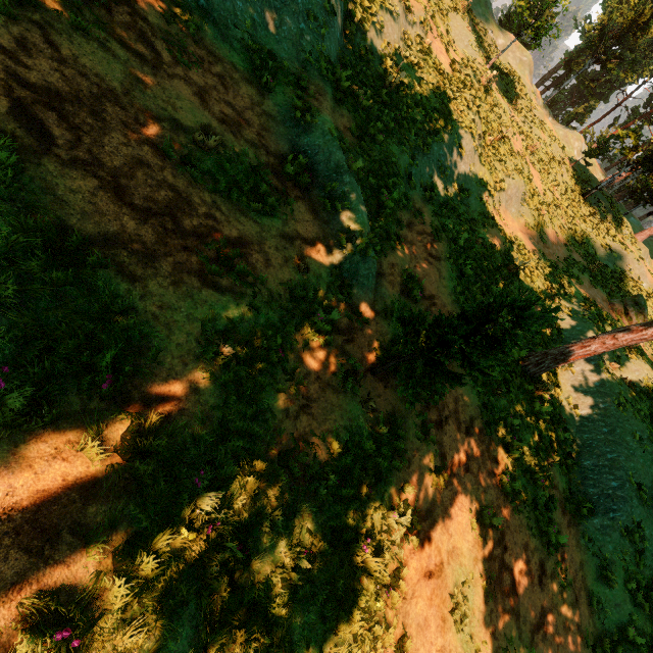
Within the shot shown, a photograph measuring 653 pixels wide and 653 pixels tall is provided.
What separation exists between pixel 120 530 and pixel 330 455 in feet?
10.9

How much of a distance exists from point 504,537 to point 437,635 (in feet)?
11.6

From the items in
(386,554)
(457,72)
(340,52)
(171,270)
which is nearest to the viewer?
(171,270)

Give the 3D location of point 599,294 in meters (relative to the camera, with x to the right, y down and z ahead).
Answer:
(15.88, -1.87, 19.00)

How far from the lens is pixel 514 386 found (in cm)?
1104

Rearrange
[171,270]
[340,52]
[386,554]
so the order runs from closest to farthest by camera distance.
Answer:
[171,270]
[386,554]
[340,52]

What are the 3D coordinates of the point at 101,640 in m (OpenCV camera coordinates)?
(-2.01, 2.80, 2.91)

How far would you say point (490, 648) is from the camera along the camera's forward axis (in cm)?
673

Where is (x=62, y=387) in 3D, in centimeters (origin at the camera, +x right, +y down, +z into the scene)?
(-277, 64, 343)

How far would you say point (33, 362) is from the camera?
3.30 m

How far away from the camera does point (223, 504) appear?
4.22 meters

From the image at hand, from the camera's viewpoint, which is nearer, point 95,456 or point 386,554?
point 95,456

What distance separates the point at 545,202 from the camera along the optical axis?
2095cm

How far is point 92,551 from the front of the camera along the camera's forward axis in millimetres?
3078

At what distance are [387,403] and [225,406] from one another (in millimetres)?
3885

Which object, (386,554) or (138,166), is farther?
(386,554)

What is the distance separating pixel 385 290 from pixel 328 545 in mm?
6063

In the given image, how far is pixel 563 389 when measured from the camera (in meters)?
13.0

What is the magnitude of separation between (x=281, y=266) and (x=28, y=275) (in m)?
3.82

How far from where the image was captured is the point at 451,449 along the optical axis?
8.32m

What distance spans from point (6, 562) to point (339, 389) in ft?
16.2

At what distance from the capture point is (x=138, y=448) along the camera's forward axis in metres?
3.75

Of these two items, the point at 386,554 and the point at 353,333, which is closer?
the point at 386,554
